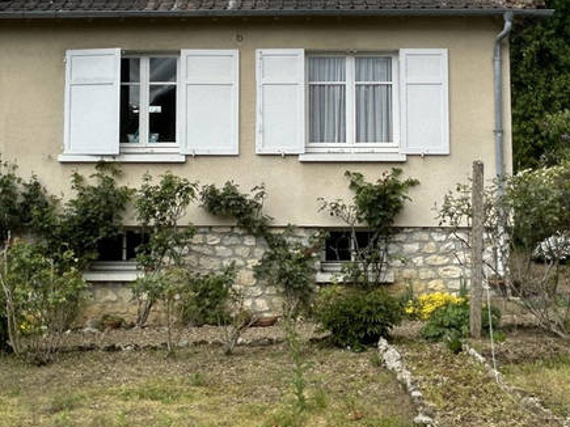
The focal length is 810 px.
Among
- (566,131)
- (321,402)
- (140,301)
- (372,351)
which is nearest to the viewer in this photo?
(321,402)

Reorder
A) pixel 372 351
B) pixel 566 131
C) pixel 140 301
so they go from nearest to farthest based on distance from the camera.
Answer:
1. pixel 372 351
2. pixel 140 301
3. pixel 566 131

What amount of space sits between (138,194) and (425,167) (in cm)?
382

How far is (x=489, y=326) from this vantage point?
873 centimetres

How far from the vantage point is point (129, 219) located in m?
10.8

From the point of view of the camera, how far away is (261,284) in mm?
10946

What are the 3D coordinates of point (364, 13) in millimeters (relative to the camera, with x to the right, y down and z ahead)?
(1050, -2629, 10465)

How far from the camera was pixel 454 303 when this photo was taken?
9.21 meters

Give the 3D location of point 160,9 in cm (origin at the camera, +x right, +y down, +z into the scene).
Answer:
(-166, -271, 1046)

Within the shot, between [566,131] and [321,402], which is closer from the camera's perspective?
[321,402]

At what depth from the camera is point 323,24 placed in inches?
426

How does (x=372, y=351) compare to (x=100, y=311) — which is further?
(x=100, y=311)

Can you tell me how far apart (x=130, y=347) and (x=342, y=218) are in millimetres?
3510

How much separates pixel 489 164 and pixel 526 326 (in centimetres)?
259

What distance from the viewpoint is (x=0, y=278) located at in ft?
27.5

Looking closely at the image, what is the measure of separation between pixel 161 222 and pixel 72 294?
2537 mm

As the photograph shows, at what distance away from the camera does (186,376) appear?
748 cm

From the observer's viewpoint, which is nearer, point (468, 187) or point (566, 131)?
point (468, 187)

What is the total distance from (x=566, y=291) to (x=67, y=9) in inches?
306

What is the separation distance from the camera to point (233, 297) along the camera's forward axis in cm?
947

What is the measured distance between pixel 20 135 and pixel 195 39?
2.73 m

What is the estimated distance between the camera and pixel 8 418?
6.13 metres

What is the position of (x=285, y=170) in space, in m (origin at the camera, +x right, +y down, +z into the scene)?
(-0.01, -0.59, 10.86)
